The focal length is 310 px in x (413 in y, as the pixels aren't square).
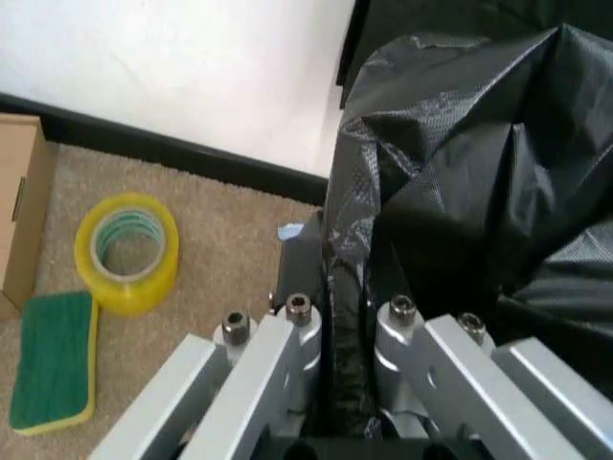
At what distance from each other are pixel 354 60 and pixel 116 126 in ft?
1.170

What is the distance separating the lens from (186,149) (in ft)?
1.594

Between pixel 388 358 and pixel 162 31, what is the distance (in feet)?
1.318

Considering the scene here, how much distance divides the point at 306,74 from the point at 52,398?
0.401m

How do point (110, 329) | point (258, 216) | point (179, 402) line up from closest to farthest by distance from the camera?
point (179, 402), point (110, 329), point (258, 216)

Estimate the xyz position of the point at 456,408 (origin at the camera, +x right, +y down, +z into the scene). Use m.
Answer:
(0.033, 0.029, 0.068)

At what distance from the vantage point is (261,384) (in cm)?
6.5

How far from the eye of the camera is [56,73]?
407 mm

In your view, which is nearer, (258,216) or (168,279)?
(168,279)

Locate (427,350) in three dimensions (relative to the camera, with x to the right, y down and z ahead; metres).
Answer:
(0.029, 0.021, 0.074)

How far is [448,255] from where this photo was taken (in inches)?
5.62

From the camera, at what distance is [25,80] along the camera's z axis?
41.4cm

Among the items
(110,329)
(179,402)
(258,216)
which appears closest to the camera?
(179,402)

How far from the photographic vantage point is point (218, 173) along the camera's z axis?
0.519m

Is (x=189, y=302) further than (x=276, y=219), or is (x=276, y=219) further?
(x=276, y=219)

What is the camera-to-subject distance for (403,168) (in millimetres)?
112

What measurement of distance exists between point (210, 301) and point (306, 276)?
0.373 meters

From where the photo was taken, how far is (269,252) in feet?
1.660

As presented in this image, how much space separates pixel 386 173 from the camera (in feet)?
0.373

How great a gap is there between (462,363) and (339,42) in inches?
14.73

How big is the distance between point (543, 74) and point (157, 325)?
430 mm

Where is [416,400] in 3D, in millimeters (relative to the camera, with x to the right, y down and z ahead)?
(31, 35, 86)
